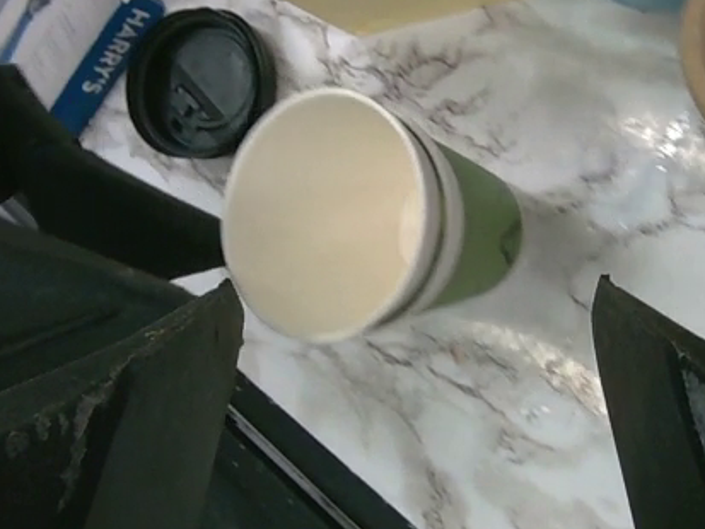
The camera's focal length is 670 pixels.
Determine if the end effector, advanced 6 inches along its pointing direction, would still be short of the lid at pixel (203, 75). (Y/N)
Y
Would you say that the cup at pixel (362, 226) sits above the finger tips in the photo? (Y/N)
Y
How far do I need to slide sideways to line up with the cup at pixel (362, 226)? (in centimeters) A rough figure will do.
left by 3 centimeters
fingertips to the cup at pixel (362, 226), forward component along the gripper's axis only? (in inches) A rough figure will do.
4 inches
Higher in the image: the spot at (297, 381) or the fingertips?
the fingertips
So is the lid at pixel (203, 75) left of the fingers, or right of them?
left
